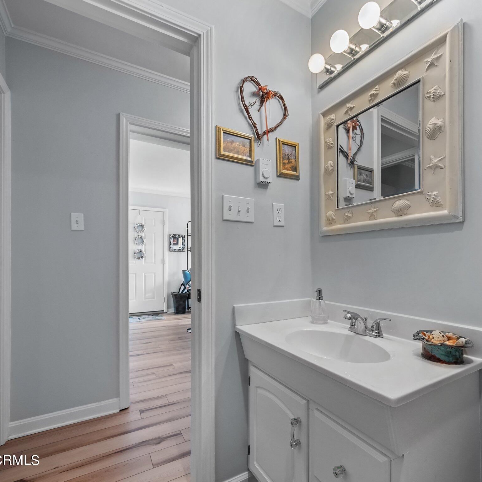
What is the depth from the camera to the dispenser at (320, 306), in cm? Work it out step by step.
Opposite edges: (319, 288), (319, 324)
Physical size across the line of sight: about 17.7 cm
Apparent size = 324 - 288 = 36 px
Focal length: about 260 px
Distance = focal length * physical size / apparent size = 260 * 17.7 / 36 = 127.8 cm
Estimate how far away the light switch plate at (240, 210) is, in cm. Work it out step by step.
Opposite edges: (222, 208), (254, 208)
Physical size across the line of sight: about 14.7 cm
Apparent size = 254 - 222 = 32 px
Distance = focal length * physical size / apparent size = 260 * 14.7 / 32 = 119.4 cm
